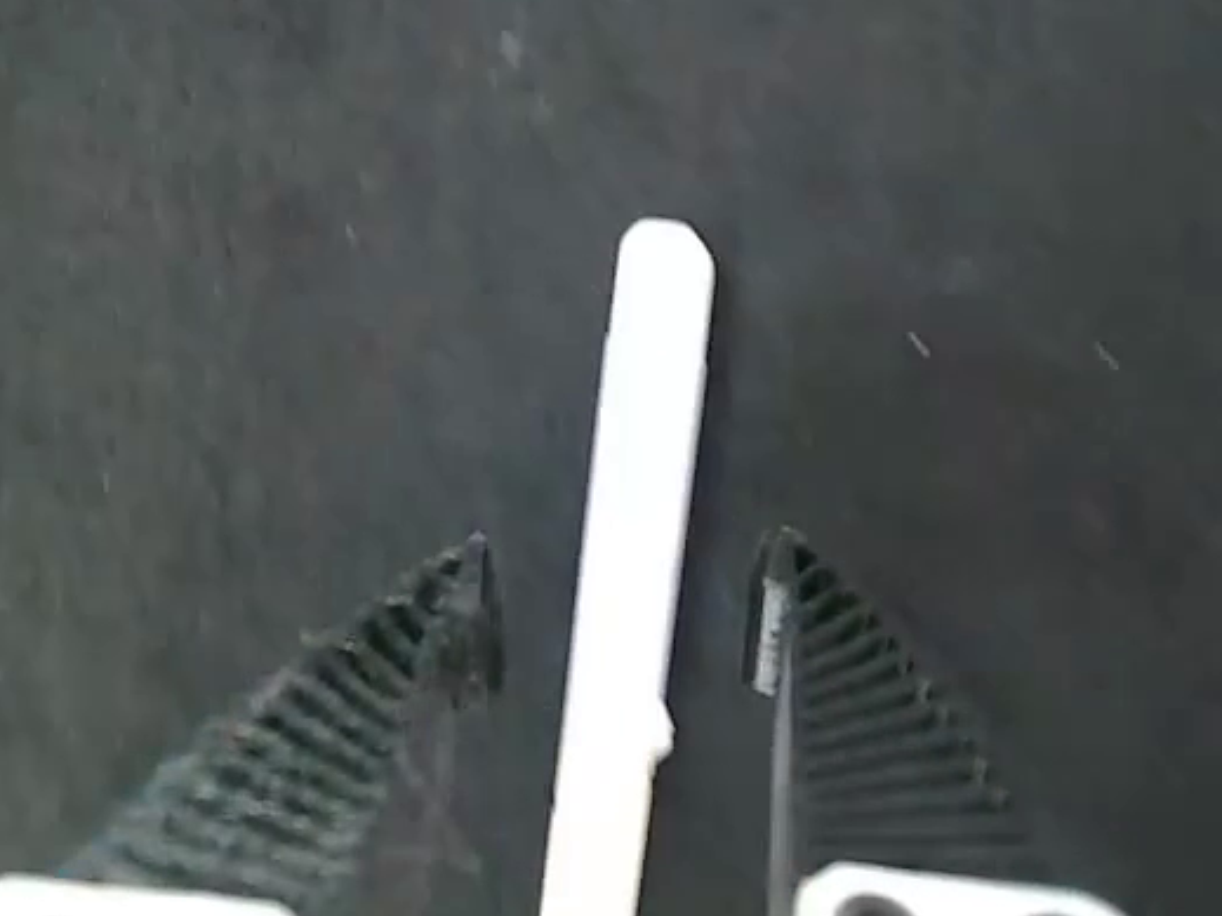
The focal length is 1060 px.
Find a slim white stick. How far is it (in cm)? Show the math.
Location: (615, 726)
Opposite edges: (575, 612), (671, 623)
Apparent size = √((671 - 575)² + (623 - 612)²) = 97 px
True size ≈ 1.3 cm
Distance from the camera = focal length · true size / apparent size = 1060 · 1.3 / 97 = 14.2 cm
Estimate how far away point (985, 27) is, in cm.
13.7
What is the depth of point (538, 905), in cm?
15.9
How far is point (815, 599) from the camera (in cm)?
12.0
